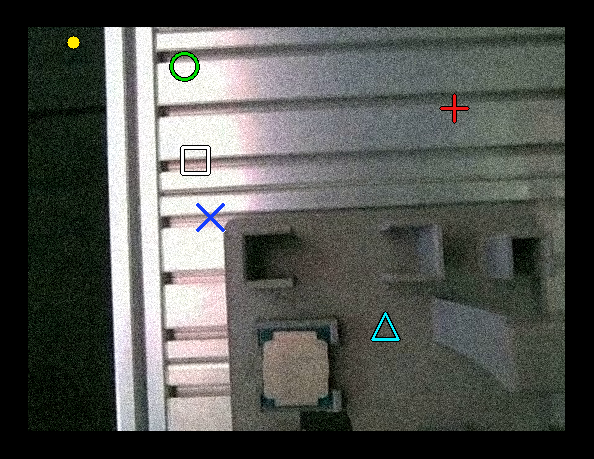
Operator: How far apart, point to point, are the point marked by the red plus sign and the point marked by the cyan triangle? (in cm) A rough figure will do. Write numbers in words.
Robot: sixteen centimetres
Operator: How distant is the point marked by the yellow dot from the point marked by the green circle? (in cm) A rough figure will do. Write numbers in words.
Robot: one hundred five centimetres
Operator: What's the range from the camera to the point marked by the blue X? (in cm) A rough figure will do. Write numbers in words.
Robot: thirty-five centimetres
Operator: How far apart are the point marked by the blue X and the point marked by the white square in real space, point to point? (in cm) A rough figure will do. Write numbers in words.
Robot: four centimetres
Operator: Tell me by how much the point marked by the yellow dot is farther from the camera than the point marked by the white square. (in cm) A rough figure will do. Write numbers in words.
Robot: eighty-seven centimetres
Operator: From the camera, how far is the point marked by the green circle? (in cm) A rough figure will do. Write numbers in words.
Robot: thirty-five centimetres
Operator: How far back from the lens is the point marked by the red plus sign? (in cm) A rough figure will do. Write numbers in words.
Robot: thirty-five centimetres
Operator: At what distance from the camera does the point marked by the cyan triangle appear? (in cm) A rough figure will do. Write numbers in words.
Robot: thirty-four centimetres
